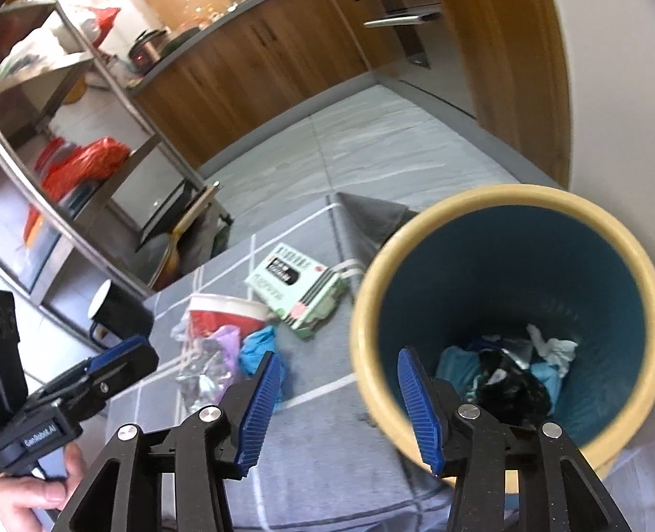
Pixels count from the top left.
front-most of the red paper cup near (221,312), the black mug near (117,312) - the red paper cup
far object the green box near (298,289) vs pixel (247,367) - the green box near (298,289)
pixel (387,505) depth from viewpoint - 15.2 centimeters
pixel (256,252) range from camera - 42.7 centimeters
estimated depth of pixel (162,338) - 42.1 centimeters
